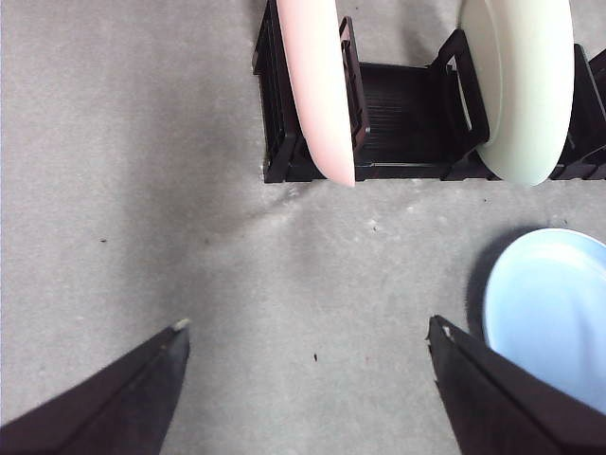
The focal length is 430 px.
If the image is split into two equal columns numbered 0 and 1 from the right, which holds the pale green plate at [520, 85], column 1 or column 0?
column 0

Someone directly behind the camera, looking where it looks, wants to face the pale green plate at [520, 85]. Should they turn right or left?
right

